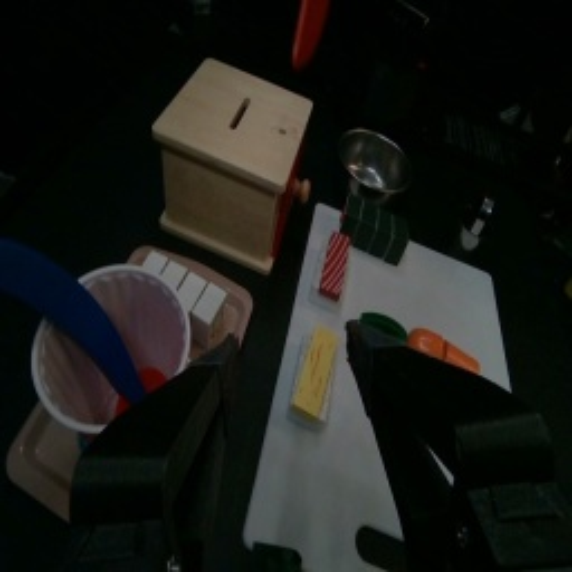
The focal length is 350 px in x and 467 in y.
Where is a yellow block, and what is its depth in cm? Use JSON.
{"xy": [313, 385], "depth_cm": 33.3}
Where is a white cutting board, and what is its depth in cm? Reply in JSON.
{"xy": [313, 492], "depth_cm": 31.9}
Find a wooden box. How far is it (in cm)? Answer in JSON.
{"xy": [231, 139], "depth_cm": 37.5}
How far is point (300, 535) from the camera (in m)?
0.30
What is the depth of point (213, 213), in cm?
40.8
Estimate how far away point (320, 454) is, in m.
0.34
